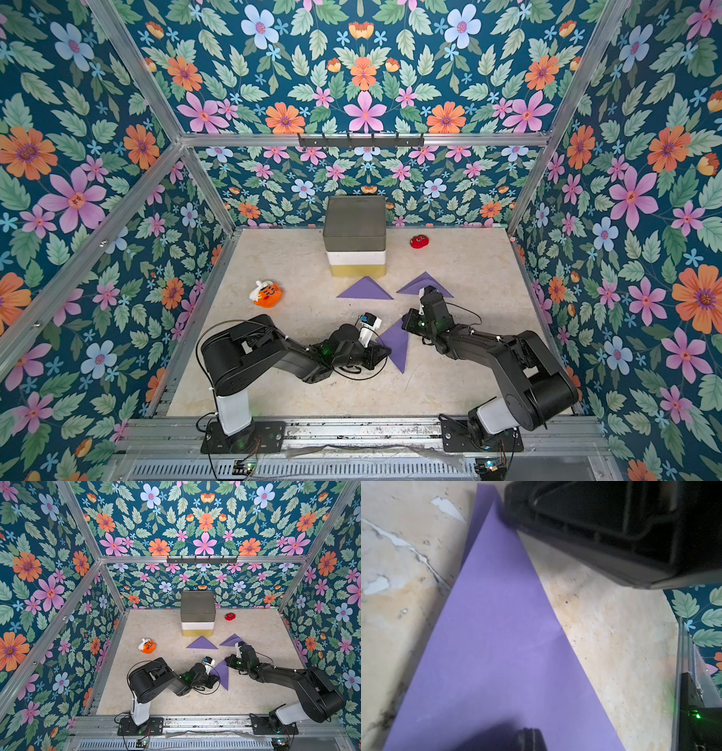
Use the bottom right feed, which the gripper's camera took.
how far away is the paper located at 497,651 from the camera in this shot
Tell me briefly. The paper located at 497,651 sits about 98 millimetres away.
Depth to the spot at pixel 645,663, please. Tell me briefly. Estimated at 248 millimetres.
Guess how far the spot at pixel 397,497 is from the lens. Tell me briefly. 94 millimetres, roughly.
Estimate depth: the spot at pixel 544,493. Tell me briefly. It's about 84 millimetres away.
